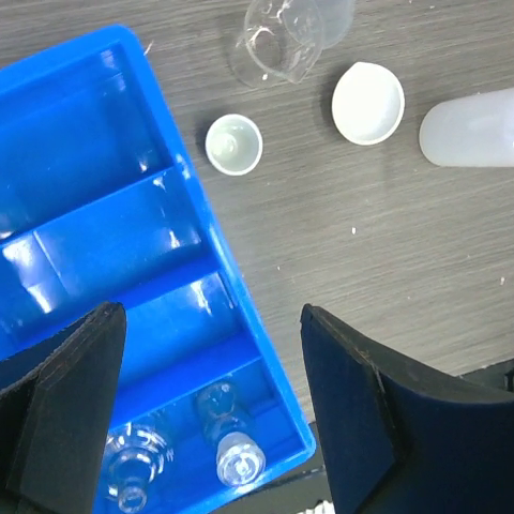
the small white cup at 233,145 along-axis offset from the gripper tips (cm): 21.2
forward gap from the jaw tips along the approach axis to the blue tray at 41,195 (cm): 17.6
the blue tray at 41,195 lateral displacement from the jaws (cm): left by 14.1
the small white cup at 233,145 left/right of gripper: right
